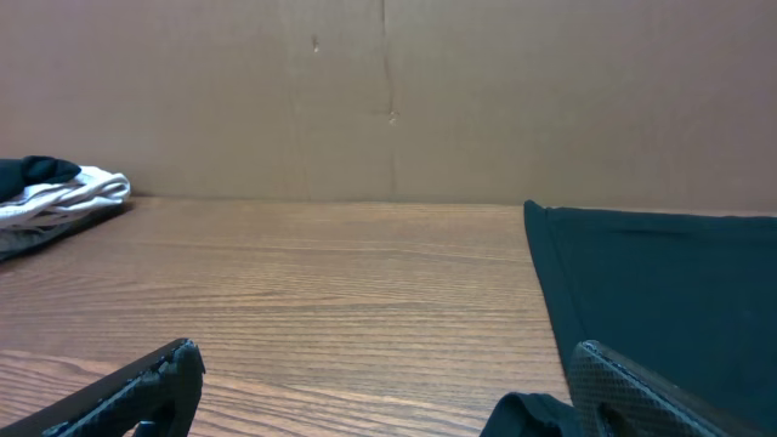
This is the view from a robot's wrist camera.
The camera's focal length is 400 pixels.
| the black fabric located at [659, 279] left-right relation to gripper | right |
